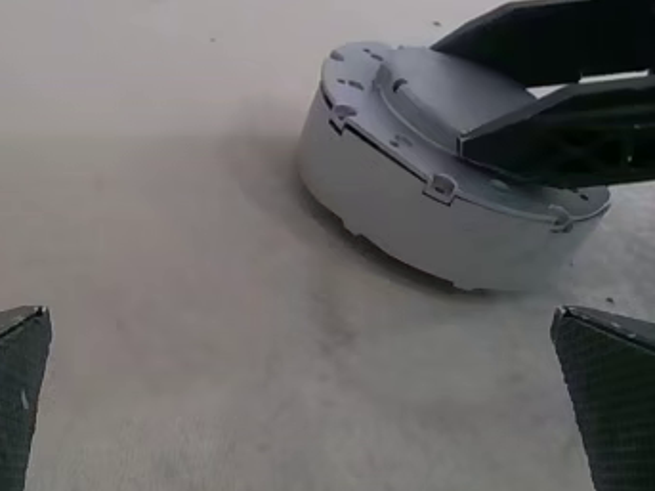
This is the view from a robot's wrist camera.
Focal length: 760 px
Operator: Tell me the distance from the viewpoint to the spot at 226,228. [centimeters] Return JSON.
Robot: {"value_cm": 20.8}
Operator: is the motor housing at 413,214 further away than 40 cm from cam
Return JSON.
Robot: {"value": false}
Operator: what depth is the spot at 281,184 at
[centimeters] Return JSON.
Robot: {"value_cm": 23.7}
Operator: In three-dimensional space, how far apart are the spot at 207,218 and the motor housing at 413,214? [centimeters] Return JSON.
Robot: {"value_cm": 5.6}
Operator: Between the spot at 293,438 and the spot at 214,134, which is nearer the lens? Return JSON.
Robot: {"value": "spot at 293,438"}
